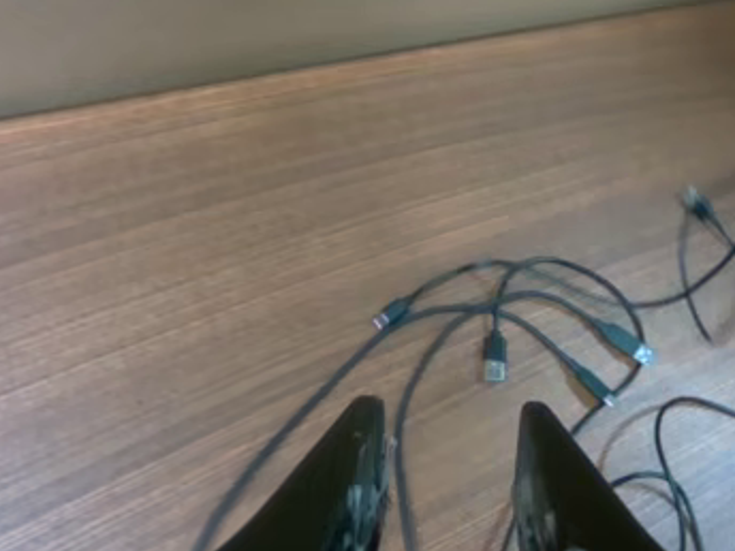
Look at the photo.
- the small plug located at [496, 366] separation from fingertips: 37.5 cm
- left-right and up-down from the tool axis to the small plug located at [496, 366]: right 2.6 cm, down 23.7 cm
